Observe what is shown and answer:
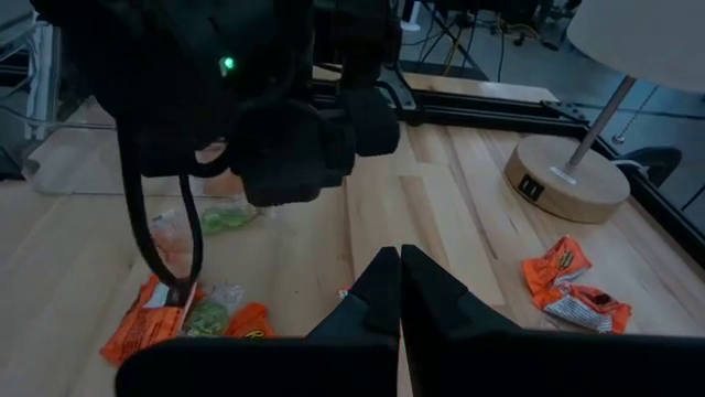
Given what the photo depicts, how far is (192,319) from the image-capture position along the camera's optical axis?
25.9 cm

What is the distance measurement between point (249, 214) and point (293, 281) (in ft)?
0.294

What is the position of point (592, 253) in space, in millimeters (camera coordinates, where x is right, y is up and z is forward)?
(253, -57, 381)

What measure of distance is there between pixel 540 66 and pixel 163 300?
149.44 inches

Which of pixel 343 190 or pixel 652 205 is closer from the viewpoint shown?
pixel 343 190

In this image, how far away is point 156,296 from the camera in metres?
0.258

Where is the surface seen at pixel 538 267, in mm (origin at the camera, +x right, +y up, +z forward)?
(170, -63, 332)

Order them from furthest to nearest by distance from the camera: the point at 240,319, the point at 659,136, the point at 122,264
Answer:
the point at 659,136 → the point at 122,264 → the point at 240,319

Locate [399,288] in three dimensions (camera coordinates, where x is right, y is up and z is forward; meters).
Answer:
(0.010, -0.019, 0.079)

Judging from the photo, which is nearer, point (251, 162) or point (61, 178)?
point (251, 162)

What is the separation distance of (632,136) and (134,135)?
318.2cm

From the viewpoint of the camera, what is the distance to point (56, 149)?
38.2cm

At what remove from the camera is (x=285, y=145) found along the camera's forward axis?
0.668 ft

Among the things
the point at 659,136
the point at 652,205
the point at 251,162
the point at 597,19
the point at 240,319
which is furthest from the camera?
the point at 659,136

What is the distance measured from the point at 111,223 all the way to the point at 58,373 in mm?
133

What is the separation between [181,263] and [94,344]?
0.080m

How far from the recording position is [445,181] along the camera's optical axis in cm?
43.8

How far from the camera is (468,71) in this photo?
2.917 meters

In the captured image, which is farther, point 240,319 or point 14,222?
point 14,222

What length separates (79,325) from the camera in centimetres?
25.0

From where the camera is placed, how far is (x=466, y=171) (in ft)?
1.509

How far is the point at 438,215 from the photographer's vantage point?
39.0 cm

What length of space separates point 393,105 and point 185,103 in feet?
1.346
